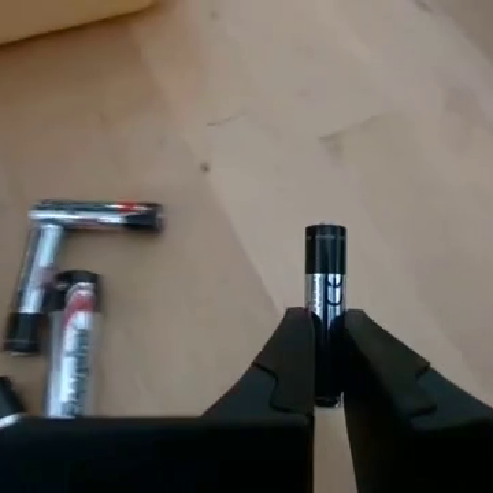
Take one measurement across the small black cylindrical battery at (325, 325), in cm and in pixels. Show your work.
Actual size ≈ 3.9 cm
Edge pixels: (325, 225), (325, 406)
Apparent size = 406 − 225 = 181 px
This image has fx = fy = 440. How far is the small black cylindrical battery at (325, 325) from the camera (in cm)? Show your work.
Depth = focal length × actual size ÷ apparent size = 440 × 3.9 ÷ 181 = 9.5 cm
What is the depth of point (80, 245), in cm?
15.1
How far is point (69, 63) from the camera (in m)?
0.186
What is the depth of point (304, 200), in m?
0.163
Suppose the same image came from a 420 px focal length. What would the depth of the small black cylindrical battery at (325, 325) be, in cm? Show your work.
Depth = focal length × actual size ÷ apparent size = 420 × 3.9 ÷ 181 = 9.0 cm
